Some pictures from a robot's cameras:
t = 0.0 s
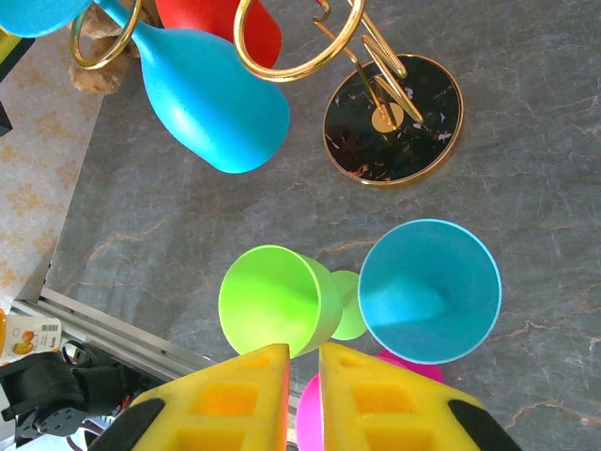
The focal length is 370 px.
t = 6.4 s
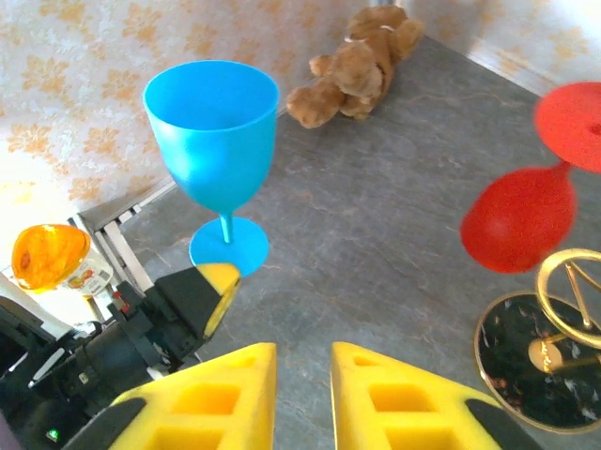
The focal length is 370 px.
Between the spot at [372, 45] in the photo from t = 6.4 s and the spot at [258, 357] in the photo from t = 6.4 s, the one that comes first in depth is the spot at [258, 357] in the photo from t = 6.4 s.
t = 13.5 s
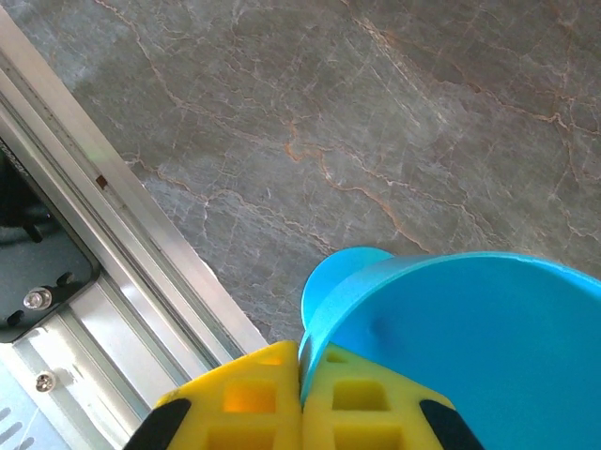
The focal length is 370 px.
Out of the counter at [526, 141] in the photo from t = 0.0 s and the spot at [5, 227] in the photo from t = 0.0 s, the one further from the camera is the spot at [5, 227] in the photo from t = 0.0 s.
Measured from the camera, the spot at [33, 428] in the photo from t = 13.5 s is 216 mm away.
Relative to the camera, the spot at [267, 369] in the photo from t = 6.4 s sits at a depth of 75 mm.
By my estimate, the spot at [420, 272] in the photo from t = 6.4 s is 512 mm from the camera.
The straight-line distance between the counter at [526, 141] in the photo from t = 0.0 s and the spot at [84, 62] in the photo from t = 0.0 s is 376 mm.
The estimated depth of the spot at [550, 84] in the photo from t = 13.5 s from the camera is 245 mm.
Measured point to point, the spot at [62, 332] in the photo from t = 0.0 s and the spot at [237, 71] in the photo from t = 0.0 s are 577 mm apart.
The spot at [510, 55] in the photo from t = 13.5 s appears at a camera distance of 245 mm.
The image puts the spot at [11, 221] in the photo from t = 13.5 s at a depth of 216 mm.
